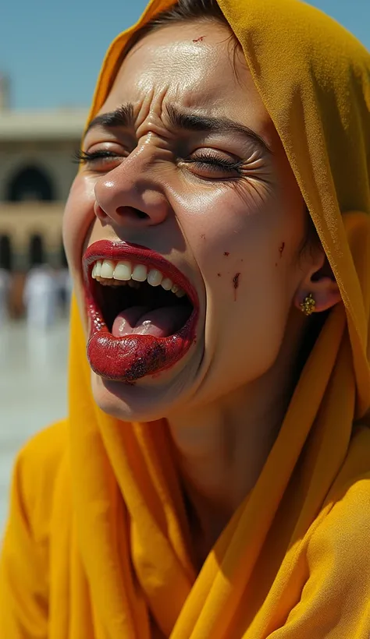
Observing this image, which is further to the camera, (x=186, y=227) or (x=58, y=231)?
(x=58, y=231)

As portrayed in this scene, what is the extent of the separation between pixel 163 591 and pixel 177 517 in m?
0.14

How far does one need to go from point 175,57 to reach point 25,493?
97cm

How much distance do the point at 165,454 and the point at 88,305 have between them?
1.20 feet

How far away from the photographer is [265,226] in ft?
3.89

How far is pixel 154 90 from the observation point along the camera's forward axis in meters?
1.22

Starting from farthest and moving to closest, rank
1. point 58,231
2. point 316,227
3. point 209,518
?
point 58,231
point 209,518
point 316,227

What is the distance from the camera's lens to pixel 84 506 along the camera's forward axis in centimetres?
137

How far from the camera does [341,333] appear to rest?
1311 millimetres

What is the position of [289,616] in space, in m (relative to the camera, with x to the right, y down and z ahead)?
(0.17, 0.48, 1.11)

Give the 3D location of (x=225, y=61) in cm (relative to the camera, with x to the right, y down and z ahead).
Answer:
(7, -45, 119)

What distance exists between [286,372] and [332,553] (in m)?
0.39

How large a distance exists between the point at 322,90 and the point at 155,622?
3.46 ft

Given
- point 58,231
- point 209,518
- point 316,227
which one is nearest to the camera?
point 316,227

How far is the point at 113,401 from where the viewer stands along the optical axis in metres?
1.19

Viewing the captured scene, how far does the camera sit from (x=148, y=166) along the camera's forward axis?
118cm

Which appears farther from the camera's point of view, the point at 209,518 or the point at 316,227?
the point at 209,518

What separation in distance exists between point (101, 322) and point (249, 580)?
1.76ft

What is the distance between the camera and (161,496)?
4.56ft

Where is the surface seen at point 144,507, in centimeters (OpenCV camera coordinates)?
(-8, 37, 134)

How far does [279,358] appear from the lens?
136cm

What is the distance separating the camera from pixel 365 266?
49.6 inches

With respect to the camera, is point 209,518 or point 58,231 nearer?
point 209,518
